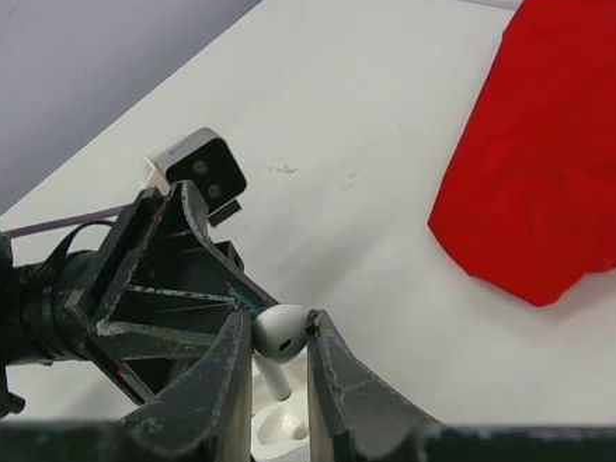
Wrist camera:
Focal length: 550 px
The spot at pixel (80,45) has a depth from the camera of 65 centimeters.
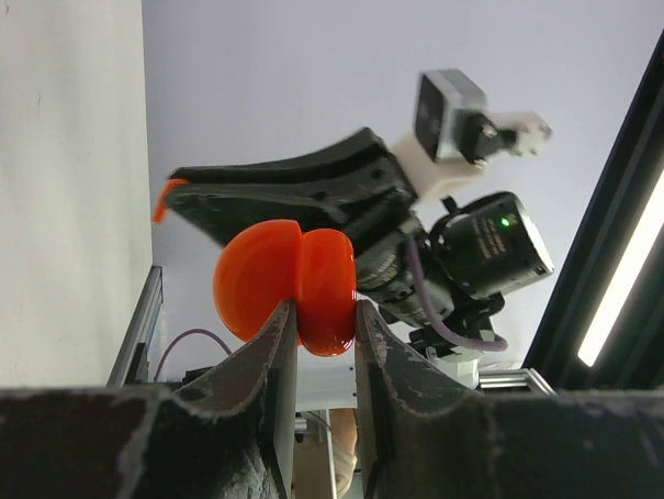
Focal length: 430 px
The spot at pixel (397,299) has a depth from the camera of 29 centimeters.
